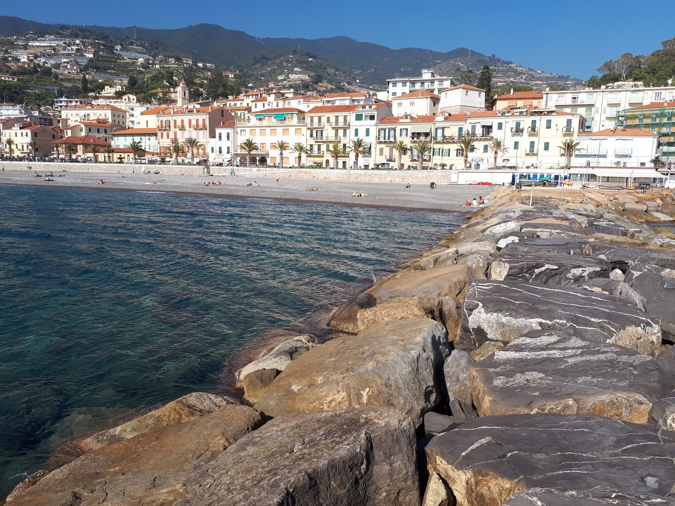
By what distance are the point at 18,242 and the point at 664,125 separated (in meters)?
74.1

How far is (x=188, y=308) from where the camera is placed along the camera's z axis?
12.9 metres

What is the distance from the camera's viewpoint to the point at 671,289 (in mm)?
8594

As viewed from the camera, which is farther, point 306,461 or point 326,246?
point 326,246

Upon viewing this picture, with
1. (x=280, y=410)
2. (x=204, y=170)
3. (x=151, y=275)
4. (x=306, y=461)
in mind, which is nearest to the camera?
(x=306, y=461)

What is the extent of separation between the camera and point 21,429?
290 inches

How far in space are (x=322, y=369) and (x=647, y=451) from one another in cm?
388

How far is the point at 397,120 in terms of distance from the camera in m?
68.4

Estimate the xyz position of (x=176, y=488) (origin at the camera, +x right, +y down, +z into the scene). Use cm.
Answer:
(-149, 218, 453)

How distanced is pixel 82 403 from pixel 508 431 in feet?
22.5

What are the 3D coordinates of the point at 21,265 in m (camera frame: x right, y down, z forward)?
(-11.44, 0.43, 17.70)

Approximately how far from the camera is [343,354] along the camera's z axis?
7.09 m

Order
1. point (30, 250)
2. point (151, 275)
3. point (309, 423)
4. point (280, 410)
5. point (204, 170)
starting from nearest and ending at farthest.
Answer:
point (309, 423) → point (280, 410) → point (151, 275) → point (30, 250) → point (204, 170)

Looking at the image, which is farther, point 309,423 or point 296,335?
point 296,335

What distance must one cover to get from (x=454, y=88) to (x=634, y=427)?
7448 cm

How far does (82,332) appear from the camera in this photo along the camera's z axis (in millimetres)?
11203

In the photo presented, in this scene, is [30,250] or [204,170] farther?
[204,170]

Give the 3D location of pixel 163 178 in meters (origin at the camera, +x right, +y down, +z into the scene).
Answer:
(-23.20, -9.98, 65.25)

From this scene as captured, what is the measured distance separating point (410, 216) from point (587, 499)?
3183 cm

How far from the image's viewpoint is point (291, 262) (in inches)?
751

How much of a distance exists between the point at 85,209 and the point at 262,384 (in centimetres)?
3331

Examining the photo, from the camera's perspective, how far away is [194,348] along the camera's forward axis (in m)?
10.4

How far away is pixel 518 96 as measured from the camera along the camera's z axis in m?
78.4
